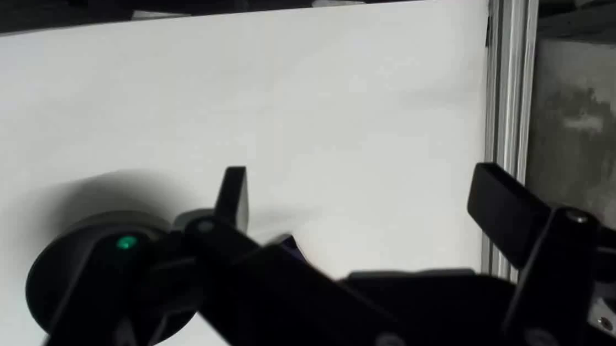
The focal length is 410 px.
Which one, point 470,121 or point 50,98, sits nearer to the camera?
point 50,98

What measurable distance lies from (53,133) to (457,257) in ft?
1.86

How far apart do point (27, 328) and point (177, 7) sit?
1.424 ft

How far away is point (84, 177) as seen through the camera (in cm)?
46.5

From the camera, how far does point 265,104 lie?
48.9cm

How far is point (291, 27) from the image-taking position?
0.47 meters

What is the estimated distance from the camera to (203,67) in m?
0.46

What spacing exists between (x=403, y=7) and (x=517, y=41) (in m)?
0.16

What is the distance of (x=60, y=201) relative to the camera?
46.6 centimetres

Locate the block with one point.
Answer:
(292, 247)

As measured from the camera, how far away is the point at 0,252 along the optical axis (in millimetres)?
466

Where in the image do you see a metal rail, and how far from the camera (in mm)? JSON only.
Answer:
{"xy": [512, 78], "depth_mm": 536}

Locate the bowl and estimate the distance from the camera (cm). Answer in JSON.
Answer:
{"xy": [52, 273], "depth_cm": 39.0}

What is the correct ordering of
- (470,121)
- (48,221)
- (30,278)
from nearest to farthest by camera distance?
(30,278) → (48,221) → (470,121)

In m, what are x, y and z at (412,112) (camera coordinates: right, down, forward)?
(0.138, -0.080, 0.538)

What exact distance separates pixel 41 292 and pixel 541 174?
62.4 cm

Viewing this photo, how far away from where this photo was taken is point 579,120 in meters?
0.49

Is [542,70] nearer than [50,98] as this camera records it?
No

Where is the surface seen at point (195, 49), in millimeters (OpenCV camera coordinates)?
(-127, -139, 453)

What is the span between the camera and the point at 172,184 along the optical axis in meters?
0.49
